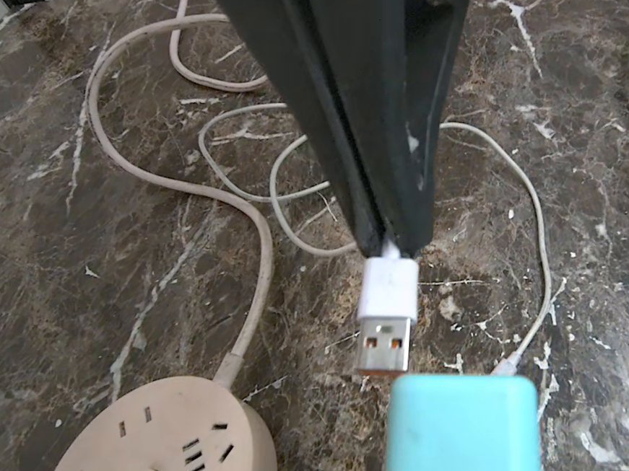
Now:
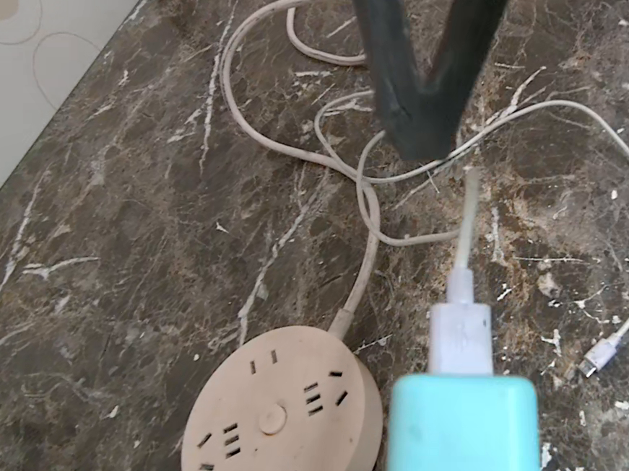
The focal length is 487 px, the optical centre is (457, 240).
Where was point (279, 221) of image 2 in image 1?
[159, 261]
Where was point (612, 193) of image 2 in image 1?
[509, 213]
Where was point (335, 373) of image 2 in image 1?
[219, 425]
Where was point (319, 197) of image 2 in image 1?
[206, 233]
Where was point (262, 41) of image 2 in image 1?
[142, 67]
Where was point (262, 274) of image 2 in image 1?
[139, 321]
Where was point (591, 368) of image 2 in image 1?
hidden
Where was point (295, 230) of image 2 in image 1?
[178, 270]
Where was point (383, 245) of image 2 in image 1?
[276, 280]
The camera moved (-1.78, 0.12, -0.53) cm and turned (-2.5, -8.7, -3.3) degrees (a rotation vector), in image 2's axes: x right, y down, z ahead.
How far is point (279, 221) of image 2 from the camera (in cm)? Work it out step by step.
Match in image 1: (159, 261)
Lens distortion: small
Without the rotation = (159, 261) rotated by (2.5, 8.7, 3.3) degrees = (253, 225)
Parallax in x = 253 − 279 = -26 px
Pixels from centre = 253 − 457 = -204 px
Depth = (focal length × move right − pixels from centre × move ahead) / parallax = (487 × (-1.78) − (-204) × (-0.53)) / (-26) = (-866.86 − 108.12) / (-26) = -974.98 / (-26) = 37.5 cm
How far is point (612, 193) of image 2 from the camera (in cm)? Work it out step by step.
Match in image 1: (509, 213)
Lens distortion: small
Without the rotation = (509, 213) rotated by (2.5, 8.7, 3.3) degrees = (588, 196)
Parallax in x = 588 − 612 = -24 px
Pixels from centre = 588 − 457 = 131 px
Depth = (focal length × move right − pixels from centre × move ahead) / parallax = (487 × (-1.78) − 131 × (-0.53)) / (-24) = (-866.86 − (-69.43)) / (-24) = -797.43 / (-24) = 33.2 cm
